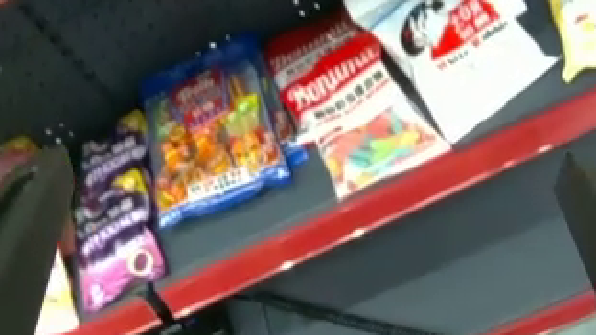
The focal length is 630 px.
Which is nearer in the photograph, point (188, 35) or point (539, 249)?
point (188, 35)

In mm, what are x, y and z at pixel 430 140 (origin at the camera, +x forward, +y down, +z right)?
(667, -26, 136)

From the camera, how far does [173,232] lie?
0.722 metres

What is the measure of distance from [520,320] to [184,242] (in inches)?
20.93

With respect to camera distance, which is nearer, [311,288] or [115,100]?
[115,100]

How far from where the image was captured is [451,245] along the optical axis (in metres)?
1.031

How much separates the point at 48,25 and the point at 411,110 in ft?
1.436

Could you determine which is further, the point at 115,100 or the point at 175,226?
the point at 115,100

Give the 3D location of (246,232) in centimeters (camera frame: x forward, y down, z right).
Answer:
(69.0, 7.3, -5.8)

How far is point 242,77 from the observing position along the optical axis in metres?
0.777

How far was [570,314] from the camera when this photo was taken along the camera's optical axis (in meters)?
0.957

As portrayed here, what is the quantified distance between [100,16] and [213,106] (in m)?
0.175

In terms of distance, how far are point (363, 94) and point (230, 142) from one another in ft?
0.524

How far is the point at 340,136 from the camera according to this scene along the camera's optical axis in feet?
2.263

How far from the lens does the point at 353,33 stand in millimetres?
742

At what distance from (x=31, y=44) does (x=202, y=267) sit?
1.145 feet

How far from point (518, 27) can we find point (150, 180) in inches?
17.85

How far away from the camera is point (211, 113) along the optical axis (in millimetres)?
762

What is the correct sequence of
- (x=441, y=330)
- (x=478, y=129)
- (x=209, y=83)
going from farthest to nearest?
(x=441, y=330)
(x=209, y=83)
(x=478, y=129)

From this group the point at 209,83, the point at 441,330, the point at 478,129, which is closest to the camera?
the point at 478,129

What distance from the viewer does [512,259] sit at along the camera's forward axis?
0.987 meters

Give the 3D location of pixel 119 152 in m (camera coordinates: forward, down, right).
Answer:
(0.814, -0.018, -0.232)

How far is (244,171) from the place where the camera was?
70.1cm
